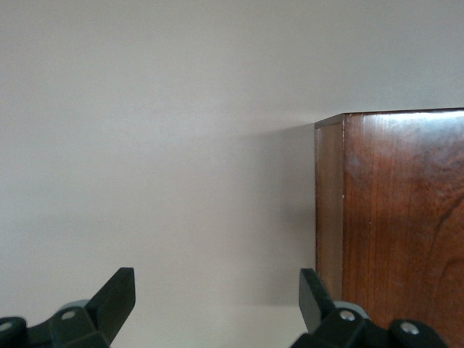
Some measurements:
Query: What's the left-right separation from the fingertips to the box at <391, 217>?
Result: Right: 9 in.
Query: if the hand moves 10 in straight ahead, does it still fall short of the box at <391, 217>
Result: No.
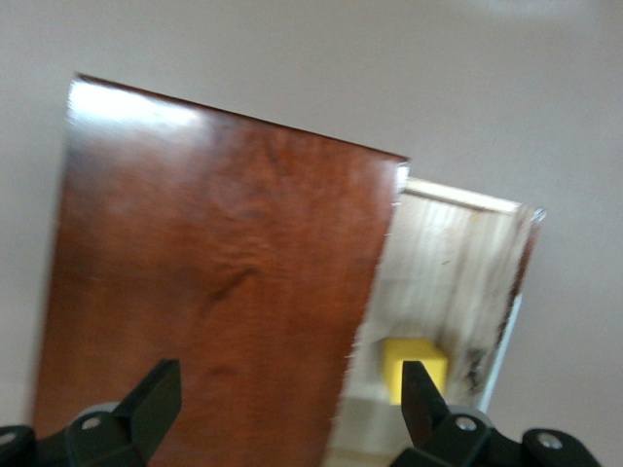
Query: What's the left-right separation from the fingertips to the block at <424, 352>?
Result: Right: 5 in.
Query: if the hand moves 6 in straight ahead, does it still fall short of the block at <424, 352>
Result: Yes.
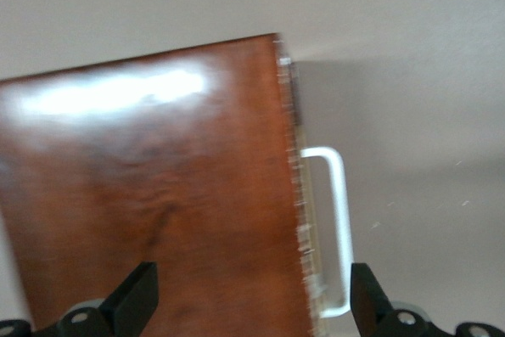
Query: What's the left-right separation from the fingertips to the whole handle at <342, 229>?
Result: Right: 4 in.
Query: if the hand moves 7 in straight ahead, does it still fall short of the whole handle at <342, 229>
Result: Yes.
